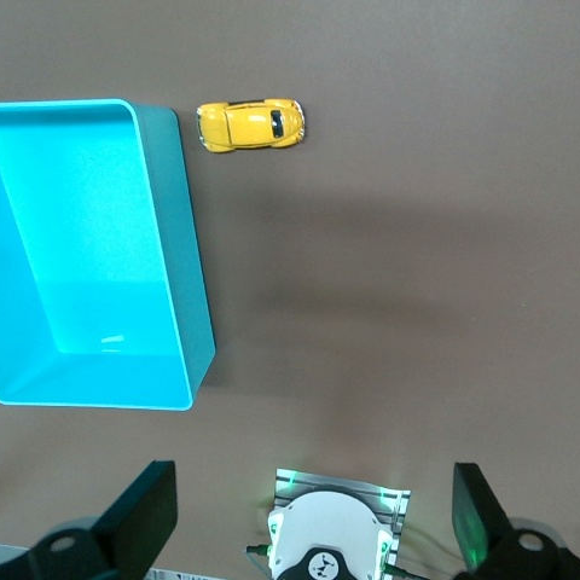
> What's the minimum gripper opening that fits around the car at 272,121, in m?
That'd be about 0.043 metres.
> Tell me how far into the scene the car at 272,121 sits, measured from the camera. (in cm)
I'd estimate 46.0 centimetres.
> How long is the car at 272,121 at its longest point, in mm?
Roughly 107 millimetres at its longest.
